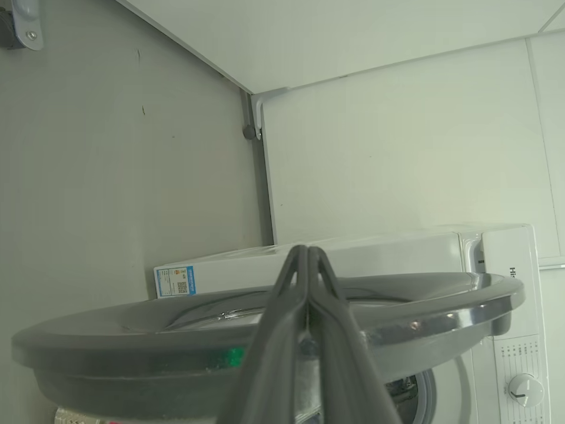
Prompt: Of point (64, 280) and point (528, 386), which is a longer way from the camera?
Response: point (64, 280)

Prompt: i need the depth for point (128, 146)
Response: about 29.5in

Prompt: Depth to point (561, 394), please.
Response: about 27.5in

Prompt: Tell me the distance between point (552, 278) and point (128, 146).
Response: about 47.7in

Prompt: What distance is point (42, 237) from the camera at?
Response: about 20.5in

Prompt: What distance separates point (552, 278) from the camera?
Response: about 28.5in

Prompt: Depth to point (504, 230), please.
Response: about 16.1in

